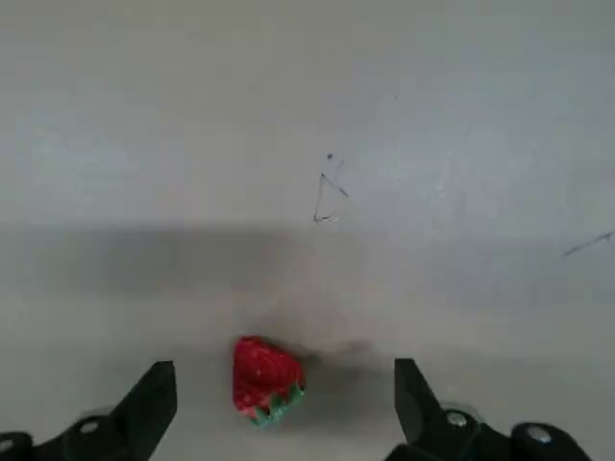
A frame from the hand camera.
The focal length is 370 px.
(1) I want to know how far the strawberry is from the camera.
(A) 297 millimetres
(B) 43 millimetres
(C) 156 millimetres
(D) 82 millimetres
Solution: (C) 156 millimetres
(2) Could you tell me whether the strawberry would fit into a gap 10 millimetres wide?
(A) Yes
(B) No
Solution: (B) No
